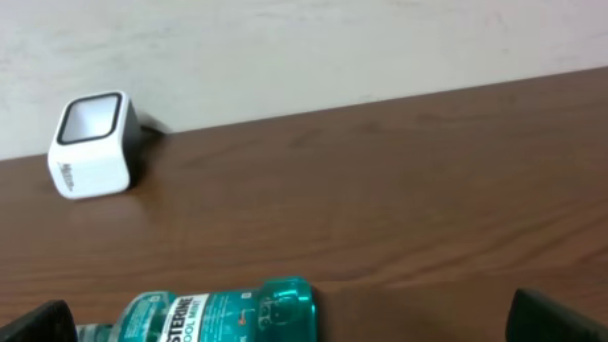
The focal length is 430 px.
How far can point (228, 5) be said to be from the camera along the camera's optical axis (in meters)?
0.53

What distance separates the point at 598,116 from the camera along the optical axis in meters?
0.49

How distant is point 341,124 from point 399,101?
0.10m

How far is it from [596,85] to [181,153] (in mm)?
531

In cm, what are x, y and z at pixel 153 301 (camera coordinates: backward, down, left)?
(-27.7, 8.7, 9.9)

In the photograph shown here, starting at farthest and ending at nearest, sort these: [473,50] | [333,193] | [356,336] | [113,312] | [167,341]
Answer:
[473,50] > [333,193] > [113,312] > [356,336] > [167,341]

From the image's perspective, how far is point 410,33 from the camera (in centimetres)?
55.4

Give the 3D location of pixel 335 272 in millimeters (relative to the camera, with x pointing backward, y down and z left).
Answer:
(-335, 79, -24)

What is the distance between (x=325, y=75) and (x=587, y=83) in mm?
330

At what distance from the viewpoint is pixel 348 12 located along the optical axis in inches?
21.16

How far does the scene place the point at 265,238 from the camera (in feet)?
1.26

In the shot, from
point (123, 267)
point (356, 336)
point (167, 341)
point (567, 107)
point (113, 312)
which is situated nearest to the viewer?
point (167, 341)

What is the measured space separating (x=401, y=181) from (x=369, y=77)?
20.2 cm

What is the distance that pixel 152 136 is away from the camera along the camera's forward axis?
61.0 cm

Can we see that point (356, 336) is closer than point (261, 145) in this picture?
Yes

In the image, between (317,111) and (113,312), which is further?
(317,111)

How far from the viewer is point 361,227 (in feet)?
1.24

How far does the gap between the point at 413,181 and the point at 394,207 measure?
4.7 cm

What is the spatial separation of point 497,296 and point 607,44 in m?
0.46

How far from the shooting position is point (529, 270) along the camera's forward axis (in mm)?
312

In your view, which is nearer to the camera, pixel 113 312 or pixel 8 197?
pixel 113 312

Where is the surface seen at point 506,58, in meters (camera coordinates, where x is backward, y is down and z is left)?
(-0.577, -0.147, -0.265)

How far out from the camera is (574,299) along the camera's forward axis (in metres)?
0.28
